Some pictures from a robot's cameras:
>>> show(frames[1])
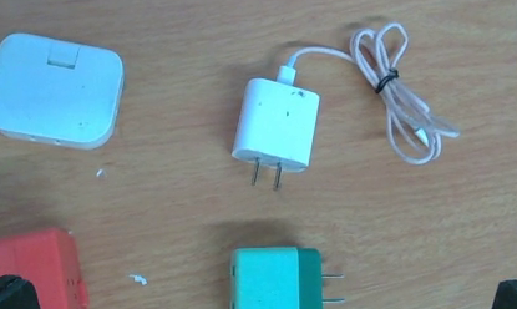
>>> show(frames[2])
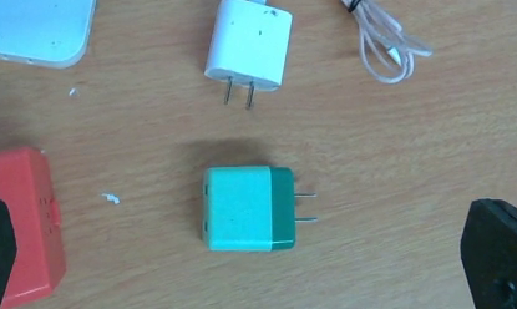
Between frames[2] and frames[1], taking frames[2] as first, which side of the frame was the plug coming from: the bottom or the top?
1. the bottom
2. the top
2. the top
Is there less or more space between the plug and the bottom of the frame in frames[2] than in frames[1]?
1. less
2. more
2. more
